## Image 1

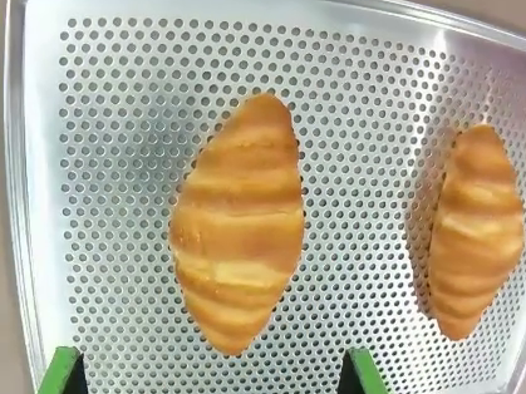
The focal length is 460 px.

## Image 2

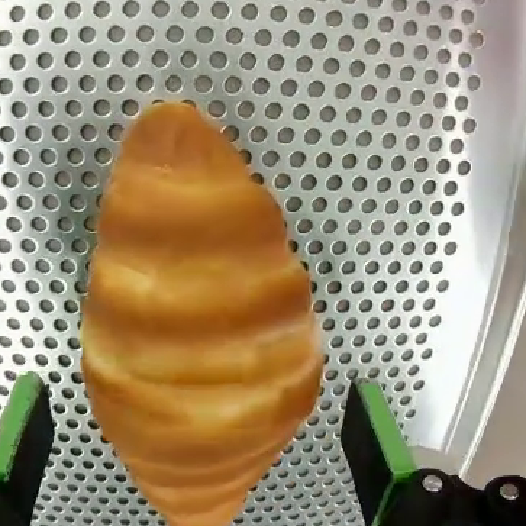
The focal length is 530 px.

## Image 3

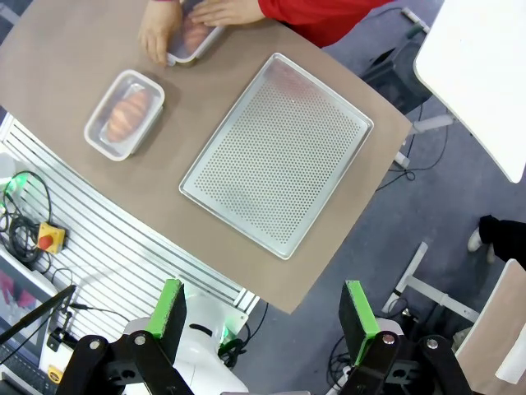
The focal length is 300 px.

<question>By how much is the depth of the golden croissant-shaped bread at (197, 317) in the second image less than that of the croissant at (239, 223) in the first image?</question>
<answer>0.093 metres</answer>
